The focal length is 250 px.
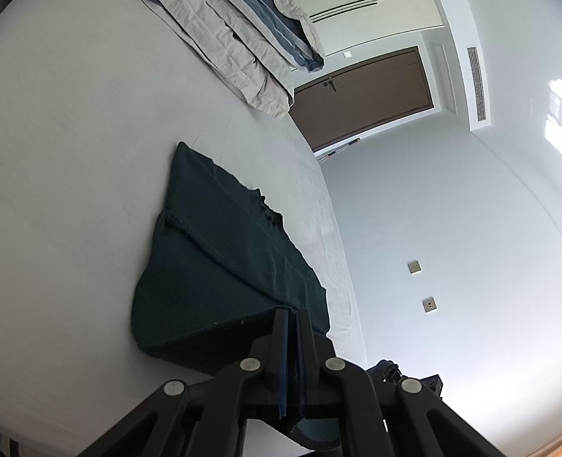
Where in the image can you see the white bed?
[54,180]

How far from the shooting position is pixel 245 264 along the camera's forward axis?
0.37 meters

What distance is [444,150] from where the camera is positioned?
2.23 meters

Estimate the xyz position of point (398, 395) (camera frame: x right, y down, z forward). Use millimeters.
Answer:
(36, 51, 58)

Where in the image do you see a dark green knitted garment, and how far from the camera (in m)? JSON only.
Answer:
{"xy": [224, 261], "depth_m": 0.326}

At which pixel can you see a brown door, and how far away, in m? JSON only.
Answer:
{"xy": [366, 95], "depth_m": 2.612}

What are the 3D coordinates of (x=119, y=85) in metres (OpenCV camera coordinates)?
(-0.231, -0.209, 0.258)

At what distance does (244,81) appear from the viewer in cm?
67.3

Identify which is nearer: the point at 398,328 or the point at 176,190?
the point at 176,190

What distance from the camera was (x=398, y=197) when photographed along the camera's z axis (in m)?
2.20

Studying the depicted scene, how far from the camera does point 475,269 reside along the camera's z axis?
4.663ft

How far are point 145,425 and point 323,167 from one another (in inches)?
123.90

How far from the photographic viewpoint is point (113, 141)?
9.13 inches

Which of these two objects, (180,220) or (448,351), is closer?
(180,220)

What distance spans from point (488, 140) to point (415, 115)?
107.5cm

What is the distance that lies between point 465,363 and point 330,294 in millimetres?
1273

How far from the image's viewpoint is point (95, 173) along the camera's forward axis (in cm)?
19.8

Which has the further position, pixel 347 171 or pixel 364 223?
pixel 347 171

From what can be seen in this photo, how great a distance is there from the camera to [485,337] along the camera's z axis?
3.673 ft

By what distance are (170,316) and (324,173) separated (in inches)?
114.14
